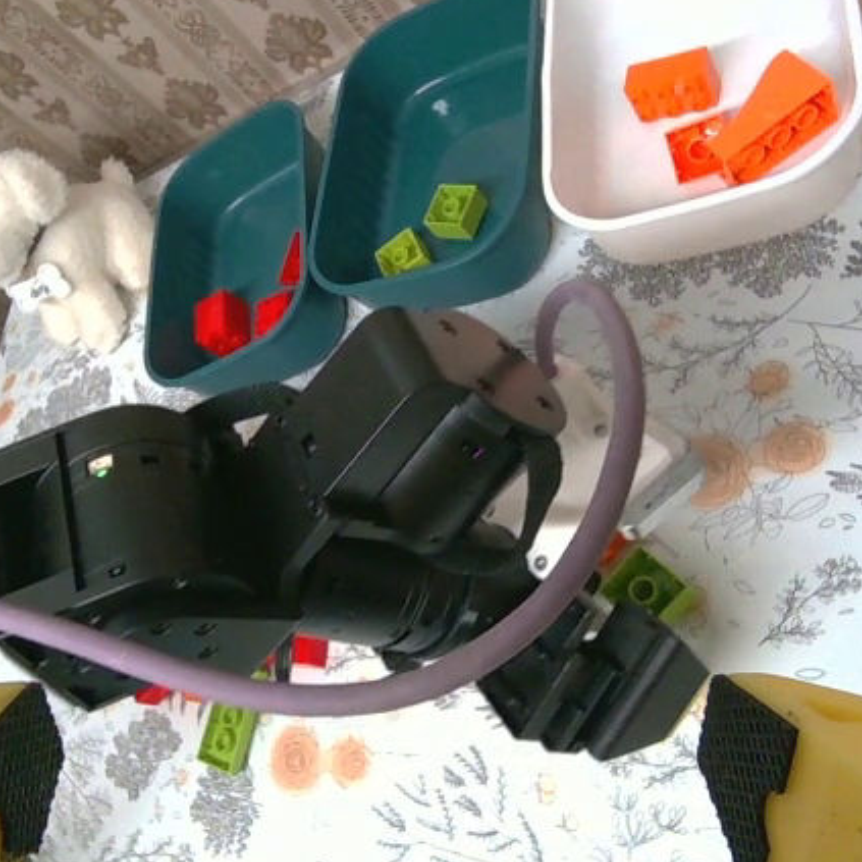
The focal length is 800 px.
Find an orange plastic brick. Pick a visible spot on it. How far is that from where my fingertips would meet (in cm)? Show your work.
Where the fingertips would meet: pixel (380, 714), depth ≈ 9.3 cm
Orange plastic brick: pixel (787, 106), depth ≈ 41.7 cm
Forward = object depth - fingertip depth = 41.7 - 9.3 = 32.4 cm
Right of the fingertips ≈ 21.9 cm
Down from the fingertips ≈ -19.7 cm
Straight-line distance = √(forward² + right² + down²) = √(32.4² + 21.9² + (-19.7)²) = 43.8 cm
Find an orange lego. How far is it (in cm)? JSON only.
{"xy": [687, 141], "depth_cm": 46.4}
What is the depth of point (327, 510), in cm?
22.9
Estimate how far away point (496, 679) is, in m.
0.316
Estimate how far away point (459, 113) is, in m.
0.613
